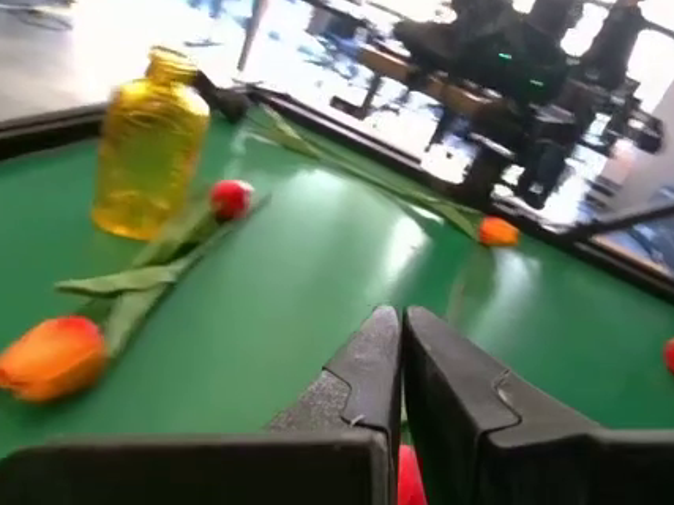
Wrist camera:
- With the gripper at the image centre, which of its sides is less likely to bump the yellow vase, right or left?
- right
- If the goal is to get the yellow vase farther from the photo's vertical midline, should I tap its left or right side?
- right
